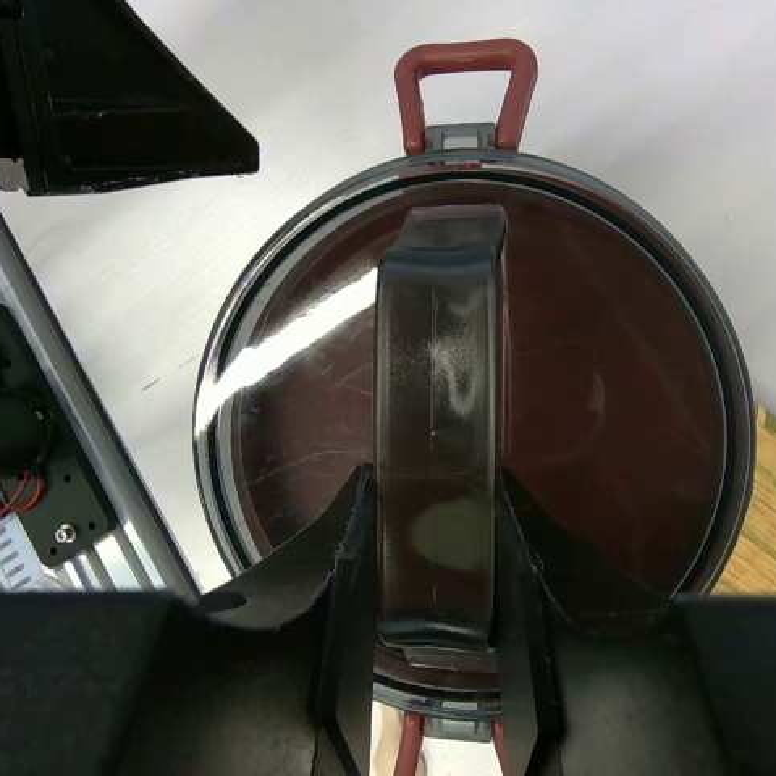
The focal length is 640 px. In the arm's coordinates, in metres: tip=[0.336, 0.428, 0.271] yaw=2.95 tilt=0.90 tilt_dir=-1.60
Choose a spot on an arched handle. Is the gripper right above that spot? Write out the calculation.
Arched handle: pixel (511, 55)
Going straight down, the gripper lands at: (437, 477)
Offset right in the picture: about 0.016 m
Offset up in the picture: about 0.110 m
Picture right, in the arm's axes = (cos(yaw), sin(yaw)) = (cos(2.95), sin(2.95)) = (-0.982, 0.190)
Picture up, in the arm's axes = (-sin(yaw), cos(yaw)) = (-0.190, -0.982)
Move = offset right * picture right + offset up * picture up = 0.016 * (-0.982, 0.190) + 0.110 * (-0.190, -0.982) = (-0.037, -0.105) m
Goal = tip + move = (0.336, 0.428) + (-0.037, -0.105) = (0.299, 0.323) m
Length of the move = sqrt((-0.037)^2 + (-0.105)^2) = 0.111 m
Lined up (within 0.02 m)? 0.111 >= 0.02, so no
